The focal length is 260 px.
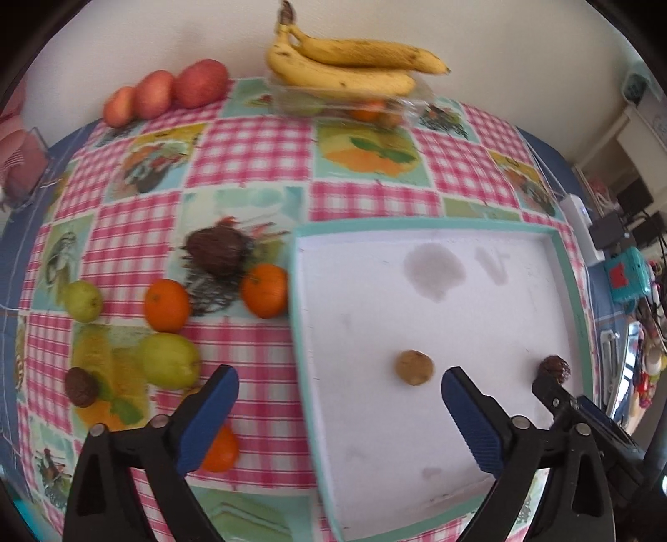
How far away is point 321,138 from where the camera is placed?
23.1 centimetres

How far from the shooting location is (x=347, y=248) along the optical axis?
0.195 metres

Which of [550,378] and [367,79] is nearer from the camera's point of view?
[550,378]

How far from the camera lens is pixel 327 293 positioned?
0.601 ft

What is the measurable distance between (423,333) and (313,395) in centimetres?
9.2

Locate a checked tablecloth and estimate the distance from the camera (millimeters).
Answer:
[249,141], 220 millimeters

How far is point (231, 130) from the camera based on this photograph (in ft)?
0.740

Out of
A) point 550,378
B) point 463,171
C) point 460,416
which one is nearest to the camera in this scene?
point 460,416

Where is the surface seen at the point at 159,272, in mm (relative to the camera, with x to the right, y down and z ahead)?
(-148, -18, 175)

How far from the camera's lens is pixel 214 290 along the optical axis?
0.582ft

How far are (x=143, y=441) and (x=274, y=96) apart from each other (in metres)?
0.294

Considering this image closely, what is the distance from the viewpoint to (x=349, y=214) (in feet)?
0.678

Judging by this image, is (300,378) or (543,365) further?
(543,365)

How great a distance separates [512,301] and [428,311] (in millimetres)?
97

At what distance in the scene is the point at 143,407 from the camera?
14.1cm

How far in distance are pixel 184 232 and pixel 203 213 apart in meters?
0.024

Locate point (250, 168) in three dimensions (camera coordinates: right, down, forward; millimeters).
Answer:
(-81, -116, 207)

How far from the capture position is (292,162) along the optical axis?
8.39 inches
